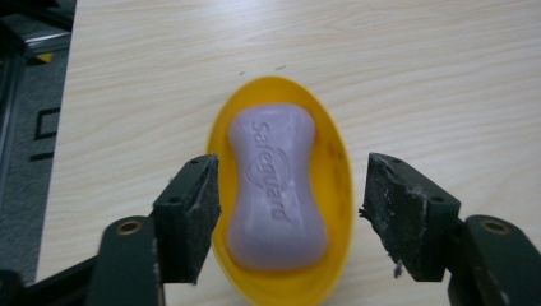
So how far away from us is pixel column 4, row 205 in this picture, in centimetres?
roughly 76.1cm
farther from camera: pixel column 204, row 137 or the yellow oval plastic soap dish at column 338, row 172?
pixel column 204, row 137
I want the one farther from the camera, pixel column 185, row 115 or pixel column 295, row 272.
pixel column 185, row 115
